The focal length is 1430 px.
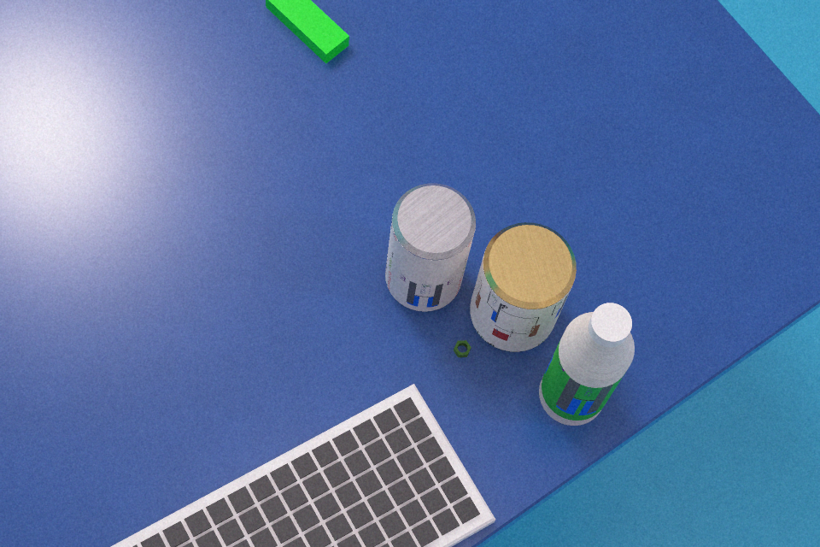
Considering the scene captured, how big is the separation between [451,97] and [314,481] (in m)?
0.380

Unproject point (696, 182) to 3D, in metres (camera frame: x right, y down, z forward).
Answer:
(0.257, -0.082, 1.282)

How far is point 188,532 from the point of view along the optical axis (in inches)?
44.12

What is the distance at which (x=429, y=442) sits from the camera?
1157 mm

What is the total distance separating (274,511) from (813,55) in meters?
1.373

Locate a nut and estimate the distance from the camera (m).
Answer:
(465,345), 1.205 m

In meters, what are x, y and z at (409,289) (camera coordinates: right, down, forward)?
(0.000, 0.013, 1.175)

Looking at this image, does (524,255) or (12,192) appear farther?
(12,192)

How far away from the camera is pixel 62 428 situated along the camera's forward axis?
1.160m

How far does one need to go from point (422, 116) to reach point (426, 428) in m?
0.297

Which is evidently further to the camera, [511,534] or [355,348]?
[511,534]

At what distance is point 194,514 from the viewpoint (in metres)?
1.123

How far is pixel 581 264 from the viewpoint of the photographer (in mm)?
1244

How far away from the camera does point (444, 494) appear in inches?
45.08

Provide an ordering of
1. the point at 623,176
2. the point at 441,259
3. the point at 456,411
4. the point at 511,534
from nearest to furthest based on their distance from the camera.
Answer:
the point at 441,259 < the point at 456,411 < the point at 623,176 < the point at 511,534

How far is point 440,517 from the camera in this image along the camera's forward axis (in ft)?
3.722

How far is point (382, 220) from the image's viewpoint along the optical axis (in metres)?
1.248

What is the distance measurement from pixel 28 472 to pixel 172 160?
29.9 centimetres
